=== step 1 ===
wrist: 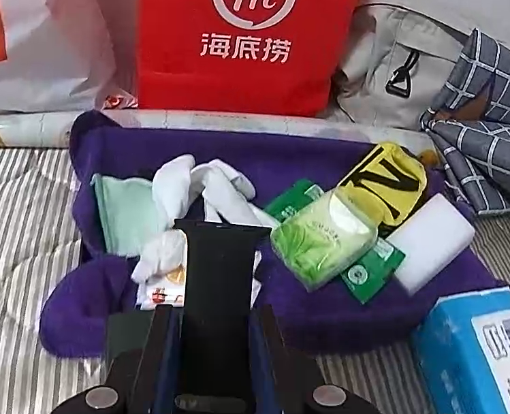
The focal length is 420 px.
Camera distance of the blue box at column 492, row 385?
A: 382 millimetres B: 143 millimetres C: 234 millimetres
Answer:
C
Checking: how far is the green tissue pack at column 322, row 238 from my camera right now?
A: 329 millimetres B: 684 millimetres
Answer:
A
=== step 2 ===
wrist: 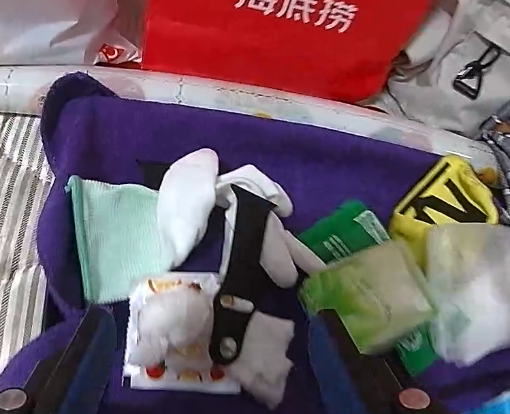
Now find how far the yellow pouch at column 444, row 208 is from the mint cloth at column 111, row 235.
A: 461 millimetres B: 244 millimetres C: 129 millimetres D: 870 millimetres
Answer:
B
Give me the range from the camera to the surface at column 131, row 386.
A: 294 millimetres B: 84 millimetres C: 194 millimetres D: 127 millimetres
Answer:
C
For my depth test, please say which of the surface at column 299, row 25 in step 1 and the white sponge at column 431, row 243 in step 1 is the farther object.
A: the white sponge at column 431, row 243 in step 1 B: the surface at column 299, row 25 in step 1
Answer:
B
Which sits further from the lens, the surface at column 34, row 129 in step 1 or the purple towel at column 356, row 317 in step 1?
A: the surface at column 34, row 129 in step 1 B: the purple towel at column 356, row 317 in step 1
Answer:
A
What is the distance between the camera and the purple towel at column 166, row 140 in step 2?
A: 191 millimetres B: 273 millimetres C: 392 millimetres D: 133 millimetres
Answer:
B
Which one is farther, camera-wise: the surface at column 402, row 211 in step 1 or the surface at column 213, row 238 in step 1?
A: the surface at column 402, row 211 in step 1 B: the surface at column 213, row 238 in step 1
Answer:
A
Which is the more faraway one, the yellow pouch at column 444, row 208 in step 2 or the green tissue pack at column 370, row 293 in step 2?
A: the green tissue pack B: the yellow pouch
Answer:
B
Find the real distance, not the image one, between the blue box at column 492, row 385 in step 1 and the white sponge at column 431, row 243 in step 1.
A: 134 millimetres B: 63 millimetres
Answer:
A
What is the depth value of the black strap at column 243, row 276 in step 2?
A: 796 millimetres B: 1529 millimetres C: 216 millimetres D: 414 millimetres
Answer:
C
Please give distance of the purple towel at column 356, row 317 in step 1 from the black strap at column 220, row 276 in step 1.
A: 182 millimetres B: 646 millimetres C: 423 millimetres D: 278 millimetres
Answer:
A
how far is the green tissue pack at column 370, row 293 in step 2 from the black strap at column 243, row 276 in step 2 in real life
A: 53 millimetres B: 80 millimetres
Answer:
B
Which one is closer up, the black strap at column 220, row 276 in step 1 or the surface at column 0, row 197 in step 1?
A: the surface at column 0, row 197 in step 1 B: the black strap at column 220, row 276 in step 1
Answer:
B
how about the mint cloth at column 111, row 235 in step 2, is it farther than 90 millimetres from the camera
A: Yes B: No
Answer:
A
